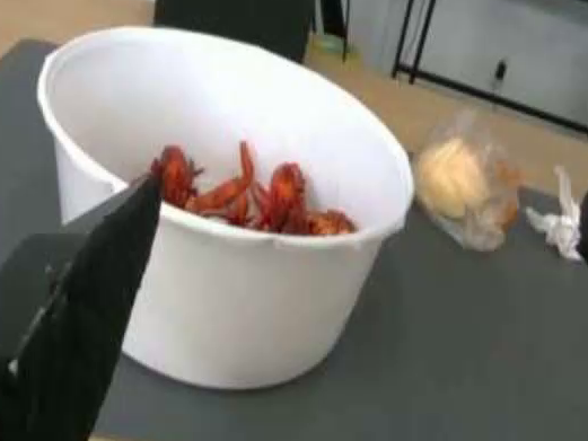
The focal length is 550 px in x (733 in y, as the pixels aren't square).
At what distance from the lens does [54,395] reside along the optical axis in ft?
0.287

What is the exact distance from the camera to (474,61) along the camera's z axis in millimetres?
3261

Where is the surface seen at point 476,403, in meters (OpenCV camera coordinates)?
(0.122, 0.091, 0.357)

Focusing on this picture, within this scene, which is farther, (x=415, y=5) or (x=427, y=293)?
(x=415, y=5)

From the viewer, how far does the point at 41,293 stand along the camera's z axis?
0.285 feet

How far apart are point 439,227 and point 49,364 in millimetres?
465

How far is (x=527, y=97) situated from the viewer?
3.352 metres

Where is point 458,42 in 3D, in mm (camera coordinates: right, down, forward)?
(997, -806, 3219)

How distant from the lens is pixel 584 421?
1.220 ft

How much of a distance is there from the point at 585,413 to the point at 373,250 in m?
0.202

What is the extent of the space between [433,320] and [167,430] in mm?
214

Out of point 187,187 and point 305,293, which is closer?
point 305,293

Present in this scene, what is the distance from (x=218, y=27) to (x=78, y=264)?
0.656 meters

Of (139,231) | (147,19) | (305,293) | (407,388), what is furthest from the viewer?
(147,19)

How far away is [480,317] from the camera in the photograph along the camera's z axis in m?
0.430

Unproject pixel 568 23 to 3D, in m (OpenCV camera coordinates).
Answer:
(1.666, -0.898, 3.189)

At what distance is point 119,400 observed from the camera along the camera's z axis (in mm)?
291

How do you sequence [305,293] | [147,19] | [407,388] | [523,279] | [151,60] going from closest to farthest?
[305,293] < [407,388] < [151,60] < [523,279] < [147,19]

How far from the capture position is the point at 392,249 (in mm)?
470

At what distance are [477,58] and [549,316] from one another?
3.052 m

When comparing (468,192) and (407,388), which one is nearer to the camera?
(407,388)

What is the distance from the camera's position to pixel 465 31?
3196 mm

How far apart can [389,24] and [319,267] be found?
3036 mm
